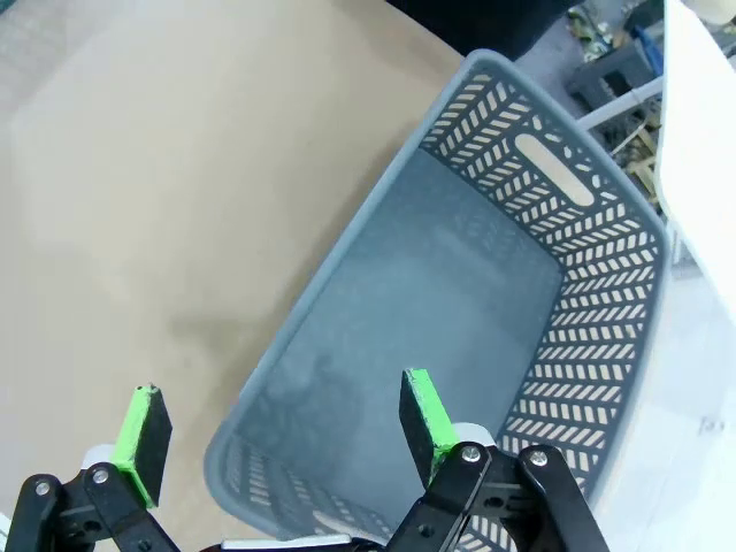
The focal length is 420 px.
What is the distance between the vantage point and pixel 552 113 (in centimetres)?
24.7

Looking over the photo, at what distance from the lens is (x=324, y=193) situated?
11.82 inches

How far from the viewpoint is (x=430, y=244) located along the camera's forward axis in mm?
321

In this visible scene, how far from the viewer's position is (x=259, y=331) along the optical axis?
10.74 inches

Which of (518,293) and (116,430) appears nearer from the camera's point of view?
(116,430)

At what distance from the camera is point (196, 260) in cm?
27.6

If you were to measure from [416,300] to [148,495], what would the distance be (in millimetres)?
243

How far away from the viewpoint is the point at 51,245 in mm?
261

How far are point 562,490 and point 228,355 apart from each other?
23.2cm

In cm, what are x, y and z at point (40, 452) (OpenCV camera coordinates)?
(-24.8, 12.8, 22.5)

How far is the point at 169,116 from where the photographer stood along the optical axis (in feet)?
0.980

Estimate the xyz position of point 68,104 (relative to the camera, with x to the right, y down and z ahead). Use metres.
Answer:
(-0.281, -0.166, 0.290)

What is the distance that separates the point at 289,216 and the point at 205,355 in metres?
0.114

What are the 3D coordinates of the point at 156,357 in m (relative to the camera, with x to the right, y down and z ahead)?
(-0.146, 0.051, 0.258)

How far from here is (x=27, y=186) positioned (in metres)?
0.268

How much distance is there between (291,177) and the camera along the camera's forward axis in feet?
0.984

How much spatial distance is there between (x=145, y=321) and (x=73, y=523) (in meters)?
0.211

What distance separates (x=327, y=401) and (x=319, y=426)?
0.059 feet

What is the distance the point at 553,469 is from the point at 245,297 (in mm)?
232
